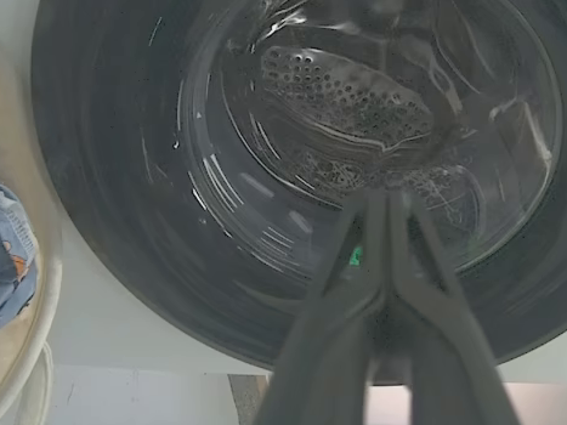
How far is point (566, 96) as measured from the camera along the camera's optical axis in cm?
43.2

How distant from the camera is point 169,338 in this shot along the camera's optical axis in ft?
2.24

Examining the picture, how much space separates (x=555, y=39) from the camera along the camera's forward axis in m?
0.40

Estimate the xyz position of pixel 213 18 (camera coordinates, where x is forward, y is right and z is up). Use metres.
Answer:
(0.458, -0.054, 0.146)

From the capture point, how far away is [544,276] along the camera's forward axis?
50.1cm

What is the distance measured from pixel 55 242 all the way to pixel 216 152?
15.8cm

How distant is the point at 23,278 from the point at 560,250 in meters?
0.43

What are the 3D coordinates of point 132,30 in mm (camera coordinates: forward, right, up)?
(440, -106, 129)

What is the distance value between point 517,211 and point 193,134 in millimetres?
290

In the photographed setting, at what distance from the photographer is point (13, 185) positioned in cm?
54.7

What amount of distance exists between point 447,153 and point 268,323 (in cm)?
22.6

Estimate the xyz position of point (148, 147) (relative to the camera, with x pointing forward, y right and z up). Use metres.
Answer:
(0.502, -0.106, 0.052)

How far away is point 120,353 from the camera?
0.72m

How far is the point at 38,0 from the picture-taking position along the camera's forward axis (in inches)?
18.28

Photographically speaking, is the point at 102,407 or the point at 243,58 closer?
the point at 243,58

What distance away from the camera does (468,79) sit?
48.1 cm

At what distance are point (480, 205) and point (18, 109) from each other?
39.2cm

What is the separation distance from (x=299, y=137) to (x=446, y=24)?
18.0 cm

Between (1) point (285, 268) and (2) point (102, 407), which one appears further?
(2) point (102, 407)

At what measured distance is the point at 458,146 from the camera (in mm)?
520
